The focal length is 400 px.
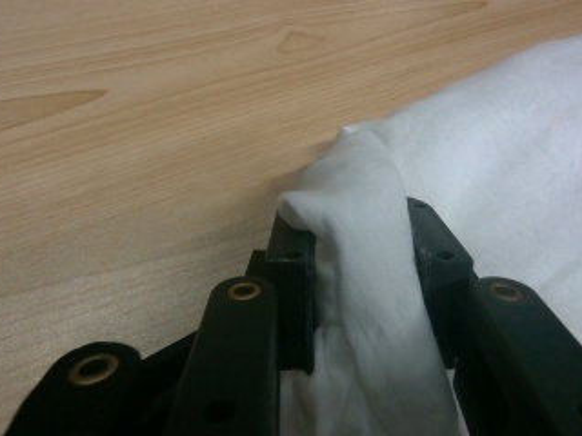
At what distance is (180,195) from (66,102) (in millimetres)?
54

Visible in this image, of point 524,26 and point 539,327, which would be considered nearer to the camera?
point 539,327

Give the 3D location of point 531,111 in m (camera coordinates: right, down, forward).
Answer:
(0.094, -0.041, 0.147)

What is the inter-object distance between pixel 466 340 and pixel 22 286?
0.358 feet

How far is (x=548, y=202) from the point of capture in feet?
0.42

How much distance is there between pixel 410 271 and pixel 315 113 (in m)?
0.08

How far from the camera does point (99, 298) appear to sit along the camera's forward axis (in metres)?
0.11

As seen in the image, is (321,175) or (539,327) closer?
(539,327)

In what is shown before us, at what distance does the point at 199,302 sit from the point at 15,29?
0.415 ft

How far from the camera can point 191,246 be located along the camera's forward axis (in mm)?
116

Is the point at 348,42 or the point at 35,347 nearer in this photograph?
the point at 35,347

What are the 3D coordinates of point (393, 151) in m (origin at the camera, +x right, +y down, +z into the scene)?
(0.032, -0.021, 0.122)

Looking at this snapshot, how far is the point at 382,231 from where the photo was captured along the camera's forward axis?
0.08m

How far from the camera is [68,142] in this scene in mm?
130

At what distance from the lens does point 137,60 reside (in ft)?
0.48

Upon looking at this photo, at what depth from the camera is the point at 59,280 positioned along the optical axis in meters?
0.11

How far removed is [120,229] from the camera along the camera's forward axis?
11.7cm
